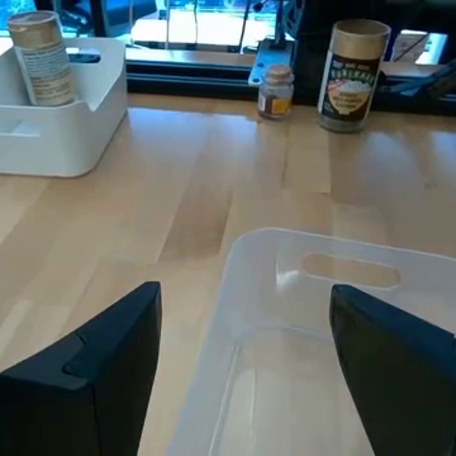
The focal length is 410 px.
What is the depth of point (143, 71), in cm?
61.3
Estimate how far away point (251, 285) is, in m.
0.278
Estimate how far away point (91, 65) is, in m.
0.523
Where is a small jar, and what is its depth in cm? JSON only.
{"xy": [275, 95], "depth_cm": 49.2}
